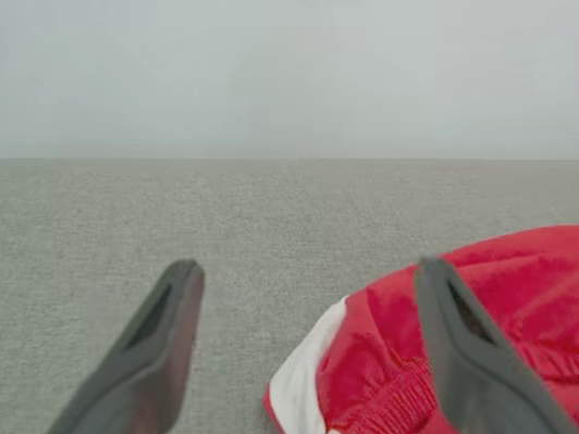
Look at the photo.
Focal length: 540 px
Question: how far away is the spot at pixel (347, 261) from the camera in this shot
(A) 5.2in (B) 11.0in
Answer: (B)

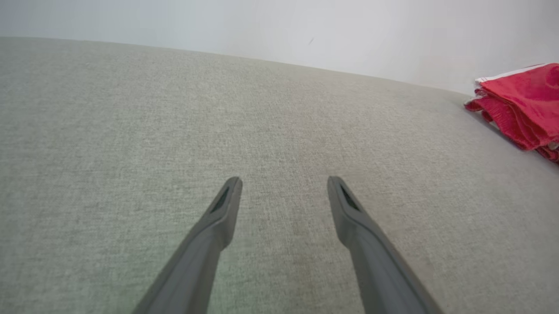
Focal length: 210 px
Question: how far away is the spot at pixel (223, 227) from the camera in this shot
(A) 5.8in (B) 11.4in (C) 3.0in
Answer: (C)

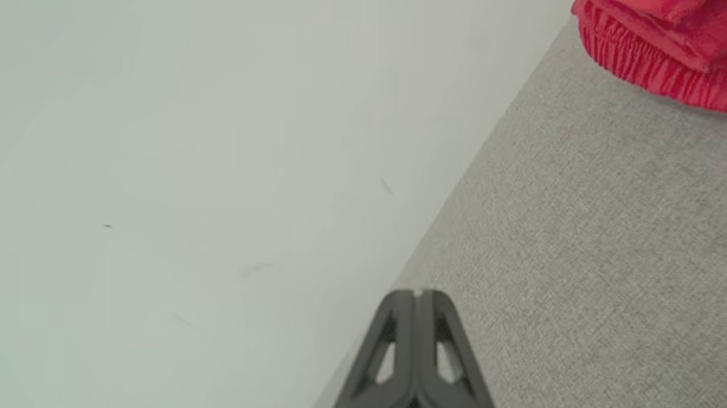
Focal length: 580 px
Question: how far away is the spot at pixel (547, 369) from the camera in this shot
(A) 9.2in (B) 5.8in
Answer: (A)

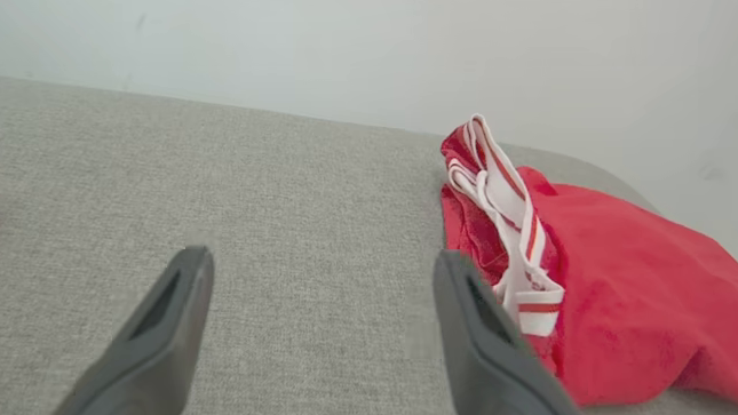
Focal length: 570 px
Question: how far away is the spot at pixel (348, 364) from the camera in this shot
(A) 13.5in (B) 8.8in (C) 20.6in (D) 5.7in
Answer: (B)

